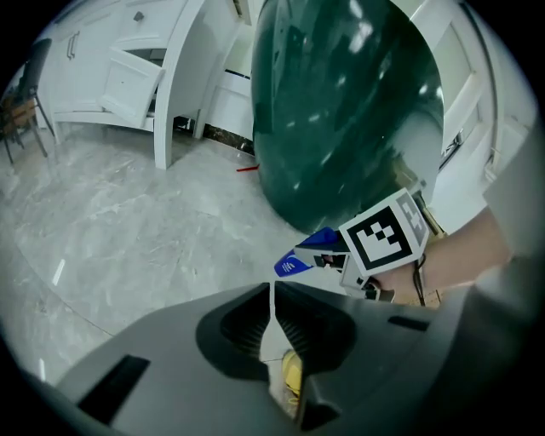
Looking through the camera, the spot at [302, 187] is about 35.3 centimetres away.
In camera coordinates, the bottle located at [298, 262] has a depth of 24.5 centimetres.
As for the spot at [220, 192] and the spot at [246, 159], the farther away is the spot at [246, 159].
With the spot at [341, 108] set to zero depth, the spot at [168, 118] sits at 12.3 centimetres.
